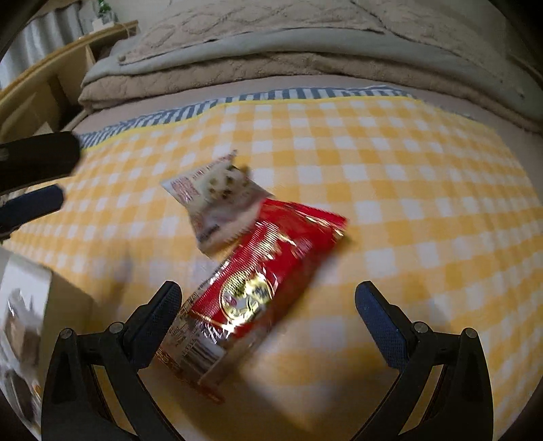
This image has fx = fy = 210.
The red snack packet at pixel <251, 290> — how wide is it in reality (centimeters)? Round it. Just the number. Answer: 5
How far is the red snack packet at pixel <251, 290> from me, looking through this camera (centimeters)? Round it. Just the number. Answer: 10
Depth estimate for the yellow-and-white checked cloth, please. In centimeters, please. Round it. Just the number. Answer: 13
